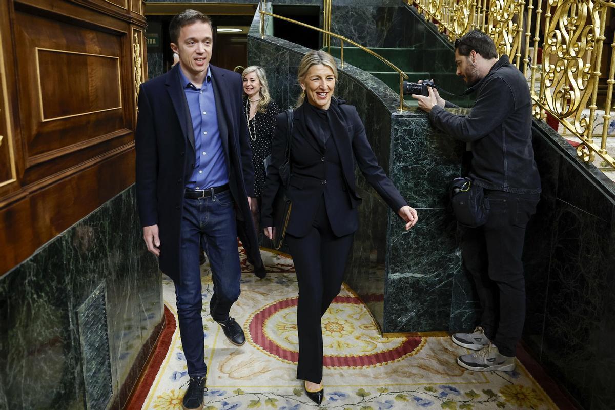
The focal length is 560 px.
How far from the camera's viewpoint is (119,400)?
2.75 metres

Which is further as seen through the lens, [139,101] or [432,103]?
[432,103]

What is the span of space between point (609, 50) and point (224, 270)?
225 inches

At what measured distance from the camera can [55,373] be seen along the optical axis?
2.01 m

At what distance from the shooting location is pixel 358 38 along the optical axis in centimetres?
843

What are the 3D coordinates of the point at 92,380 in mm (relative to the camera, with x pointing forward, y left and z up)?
(2359, 903, -737)

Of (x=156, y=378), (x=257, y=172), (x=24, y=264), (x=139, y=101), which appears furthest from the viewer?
(x=257, y=172)

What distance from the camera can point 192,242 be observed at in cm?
280

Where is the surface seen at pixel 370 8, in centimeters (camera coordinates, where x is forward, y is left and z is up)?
(827, -93, 288)

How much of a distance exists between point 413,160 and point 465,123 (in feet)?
1.67

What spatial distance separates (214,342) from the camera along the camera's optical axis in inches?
143

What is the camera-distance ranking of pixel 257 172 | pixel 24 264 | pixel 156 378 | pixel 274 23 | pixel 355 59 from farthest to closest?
1. pixel 274 23
2. pixel 355 59
3. pixel 257 172
4. pixel 156 378
5. pixel 24 264

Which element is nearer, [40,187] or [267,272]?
[40,187]

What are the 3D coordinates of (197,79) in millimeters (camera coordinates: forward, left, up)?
(2693, 527, 601)

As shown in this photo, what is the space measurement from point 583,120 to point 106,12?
2537mm

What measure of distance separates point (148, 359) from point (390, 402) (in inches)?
57.2

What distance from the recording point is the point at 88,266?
2361 mm

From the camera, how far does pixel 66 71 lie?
86.7 inches

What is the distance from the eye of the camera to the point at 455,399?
2.99 m

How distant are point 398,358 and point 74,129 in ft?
7.46

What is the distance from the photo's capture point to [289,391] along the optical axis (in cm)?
305

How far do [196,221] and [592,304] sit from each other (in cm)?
202

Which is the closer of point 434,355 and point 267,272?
point 434,355
